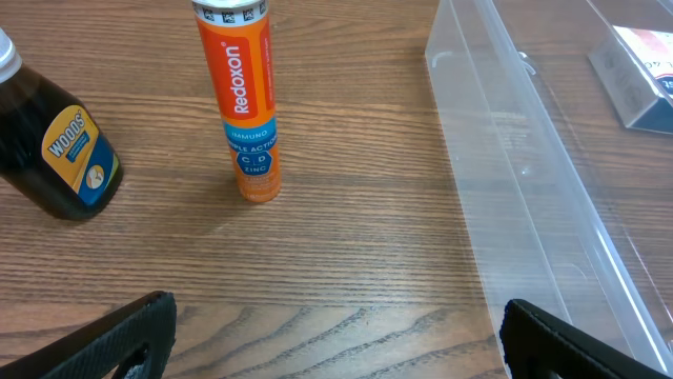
Prompt: Gripper shoves the orange Redoxon tube at (x=242, y=95) sideways, camera view: which way does it go, left or right?
Response: Left.

Prompt: After a 180-degree roll of the camera about its lens axis, is the dark brown bottle at (x=47, y=142) pictured to the right or left of the orange Redoxon tube at (x=242, y=95)?
Response: Right.

Prompt: Would a person facing the camera need to reach to their right to get the dark brown bottle at (x=47, y=142)?
Response: Yes.

